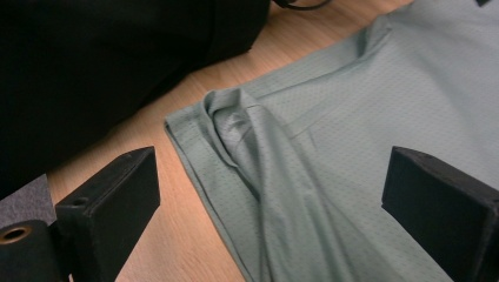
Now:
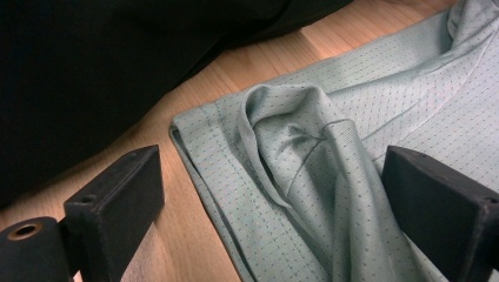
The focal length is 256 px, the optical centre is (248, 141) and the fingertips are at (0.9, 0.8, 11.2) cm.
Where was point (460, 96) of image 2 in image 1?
[358, 88]
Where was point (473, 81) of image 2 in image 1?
[368, 77]
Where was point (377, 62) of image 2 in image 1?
[308, 70]
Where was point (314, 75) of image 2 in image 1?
[262, 82]
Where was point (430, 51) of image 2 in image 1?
[350, 58]
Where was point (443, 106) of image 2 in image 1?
[347, 96]
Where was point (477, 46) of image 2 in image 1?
[374, 53]
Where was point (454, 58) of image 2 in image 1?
[359, 63]
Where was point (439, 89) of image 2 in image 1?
[345, 85]
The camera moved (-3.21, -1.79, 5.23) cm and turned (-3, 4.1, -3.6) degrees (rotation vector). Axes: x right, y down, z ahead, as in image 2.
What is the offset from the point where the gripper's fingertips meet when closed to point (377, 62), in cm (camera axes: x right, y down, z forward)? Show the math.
In image 1: (308, 70)
Lens distortion: small
Corrected for the turn = (308, 70) rotated by (3, -4.1, 3.6) degrees = (294, 60)
Disparity in x = 294 − 377 = -83 px
Pixels from centre = 294 − 248 = 46 px
Depth = (focal length × move right − pixels from centre × move ahead) / disparity = (256 × (-3.21) − 46 × 5.23) / (-83) = (-821.76 − 240.58) / (-83) = -1062.34 / (-83) = 12.8 cm
Right of the camera = (x − centre x) × depth / focal length = (377 − 248) × 12.8 / 256 = 6.5 cm
Down from the camera = (y − centre y) × depth / focal length = (62 − 141) × 12.8 / 256 = -4.0 cm
Offset = (right, down, depth) − fingertips = (6.5, -4.0, 12.8) − (0.9, 0.8, 11.2) = (5.6, -4.8, 1.6) cm
Would the fingertips close on that exact spot? no
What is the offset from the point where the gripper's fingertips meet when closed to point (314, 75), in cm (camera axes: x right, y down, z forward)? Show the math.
In image 1: (262, 82)
Lens distortion: small
Corrected for the turn = (262, 82) rotated by (3, -4.1, 3.6) degrees = (248, 68)
Disparity in x = 248 − 314 = -66 px
Pixels from centre = 248 − 248 = 0 px
Depth = (focal length × move right − pixels from centre × move ahead) / disparity = (256 × (-3.21) − 0 × 5.23) / (-66) = (-821.76 − 0) / (-66) = -821.76 / (-66) = 12.5 cm
Right of the camera = (x − centre x) × depth / focal length = (314 − 248) × 12.5 / 256 = 3.2 cm
Down from the camera = (y − centre y) × depth / focal length = (75 − 141) × 12.5 / 256 = -3.2 cm
Offset = (right, down, depth) − fingertips = (3.2, -3.2, 12.5) − (0.9, 0.8, 11.2) = (2.3, -4.0, 1.3) cm
Would the fingertips close on that exact spot? no
